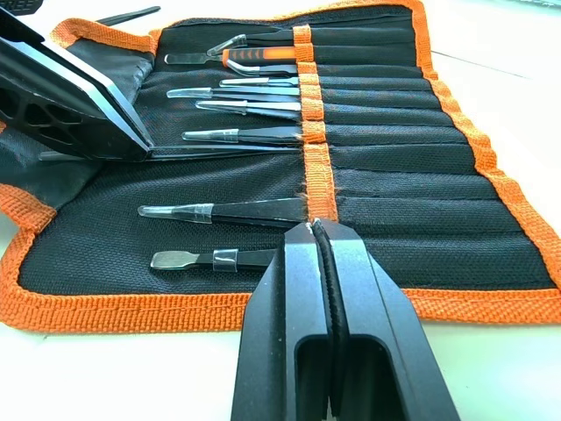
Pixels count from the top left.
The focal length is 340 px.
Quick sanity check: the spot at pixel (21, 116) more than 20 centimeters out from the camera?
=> No.
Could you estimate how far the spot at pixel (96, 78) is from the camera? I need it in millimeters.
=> Approximately 128 millimeters.
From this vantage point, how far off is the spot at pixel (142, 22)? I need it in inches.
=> About 9.9 inches from the camera.
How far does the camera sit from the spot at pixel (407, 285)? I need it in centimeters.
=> I'd say 10.0 centimeters.
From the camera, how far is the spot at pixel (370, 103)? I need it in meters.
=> Roughly 0.171 meters.
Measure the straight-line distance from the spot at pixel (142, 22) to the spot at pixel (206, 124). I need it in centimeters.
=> I get 14.9 centimeters.
